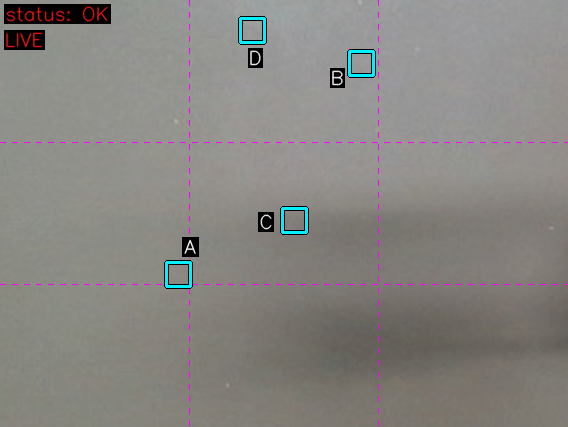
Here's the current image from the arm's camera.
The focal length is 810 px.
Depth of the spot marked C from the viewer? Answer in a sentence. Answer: I'd estimate 566 mm.
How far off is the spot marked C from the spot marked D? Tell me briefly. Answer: Around 132 mm, point to point.
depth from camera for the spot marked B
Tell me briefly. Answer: 539 mm from the camera.
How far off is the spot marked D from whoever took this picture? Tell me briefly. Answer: Depth: 545 mm.
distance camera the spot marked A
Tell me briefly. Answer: 585 mm from the camera.
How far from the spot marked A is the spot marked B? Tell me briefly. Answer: roughly 195 mm
